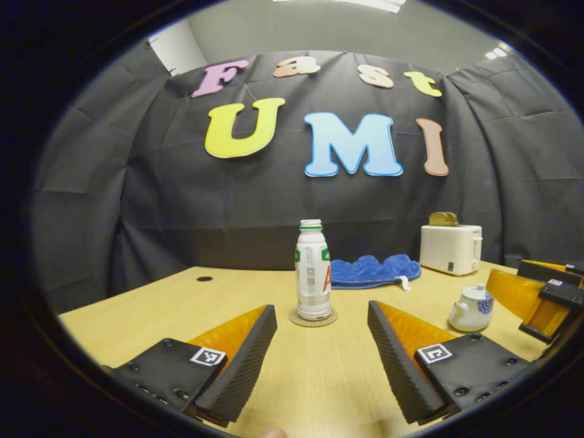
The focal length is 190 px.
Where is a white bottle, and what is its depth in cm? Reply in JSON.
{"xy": [312, 256], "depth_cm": 30.9}
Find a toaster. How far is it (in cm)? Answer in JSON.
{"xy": [451, 244], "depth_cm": 48.8}
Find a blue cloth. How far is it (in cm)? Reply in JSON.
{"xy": [364, 274], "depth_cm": 49.0}
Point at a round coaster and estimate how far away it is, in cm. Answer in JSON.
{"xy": [296, 318], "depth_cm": 32.2}
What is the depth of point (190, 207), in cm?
66.1
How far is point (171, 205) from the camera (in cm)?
65.9
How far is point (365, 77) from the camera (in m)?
0.698
